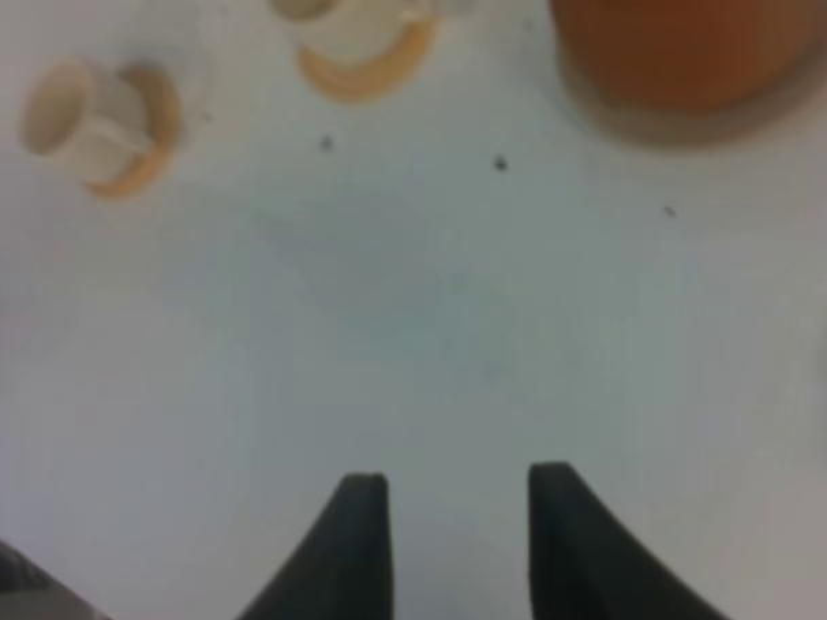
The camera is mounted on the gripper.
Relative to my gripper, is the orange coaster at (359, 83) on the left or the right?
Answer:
Left for the orange coaster at (359, 83).
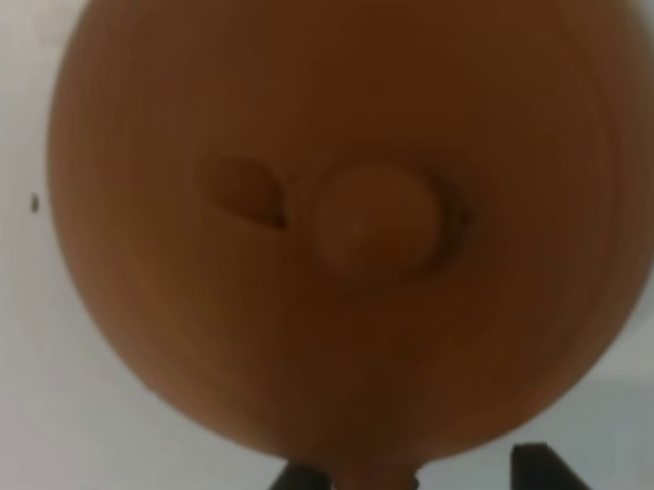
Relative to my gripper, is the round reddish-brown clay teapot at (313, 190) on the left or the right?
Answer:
Left for the round reddish-brown clay teapot at (313, 190).
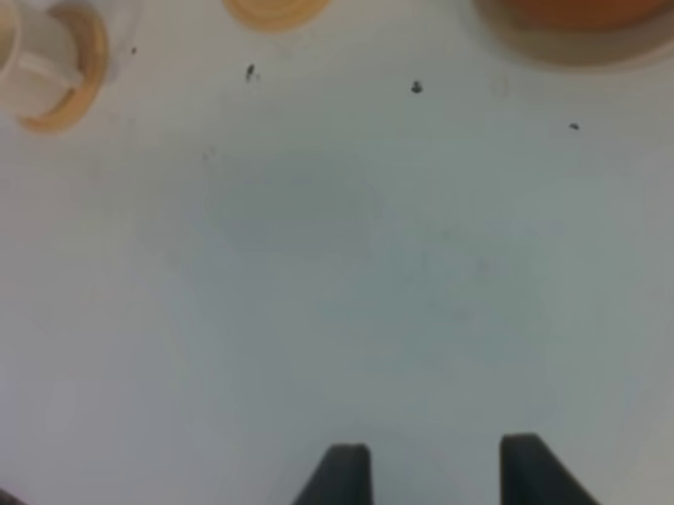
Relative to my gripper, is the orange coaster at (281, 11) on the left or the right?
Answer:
Left for the orange coaster at (281, 11).
